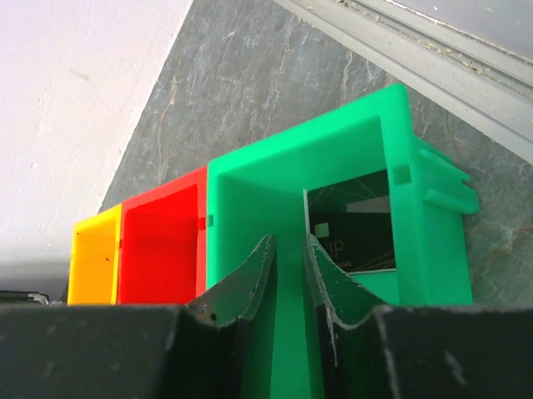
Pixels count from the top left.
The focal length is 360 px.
1. Left or right of the claw is the dark card at <353, 229>?
right
2. In this picture, the green bin at <432, 241> is left of the gripper or right?
right
3. So how far away from us is the green bin at <432, 241> in this picture? Give it in mm.
129
